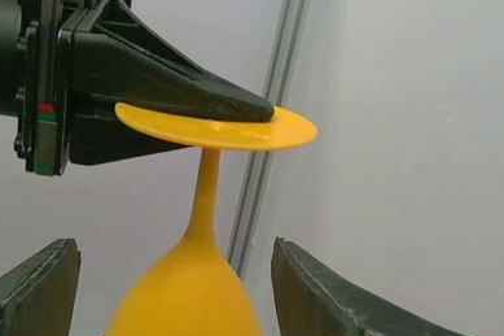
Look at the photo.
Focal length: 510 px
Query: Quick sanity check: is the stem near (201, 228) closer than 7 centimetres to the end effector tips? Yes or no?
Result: yes
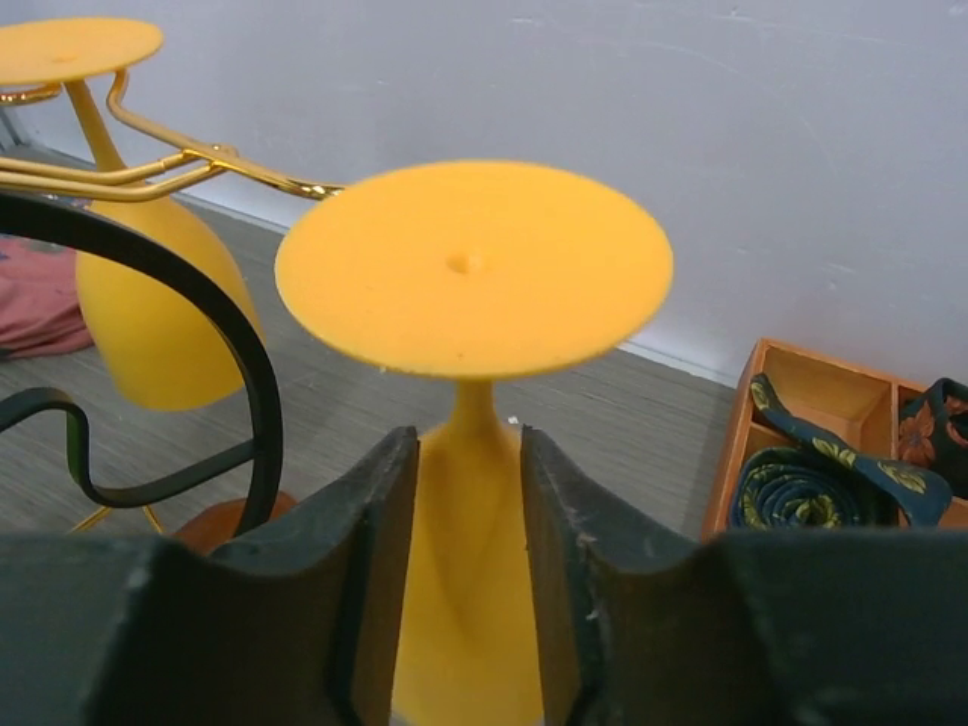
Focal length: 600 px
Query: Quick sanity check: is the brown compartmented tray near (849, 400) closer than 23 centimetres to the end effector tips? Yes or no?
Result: no
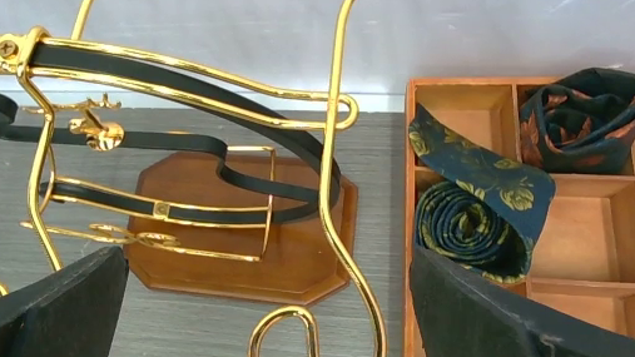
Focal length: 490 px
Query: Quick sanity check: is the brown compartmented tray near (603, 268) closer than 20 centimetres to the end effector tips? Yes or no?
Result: no
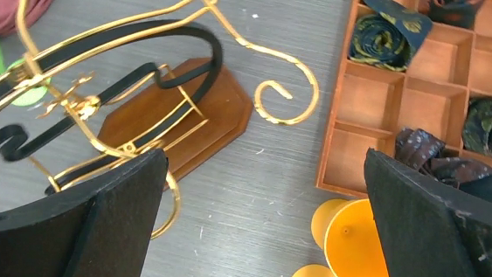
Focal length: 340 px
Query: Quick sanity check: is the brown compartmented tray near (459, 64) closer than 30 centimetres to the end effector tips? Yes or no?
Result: no
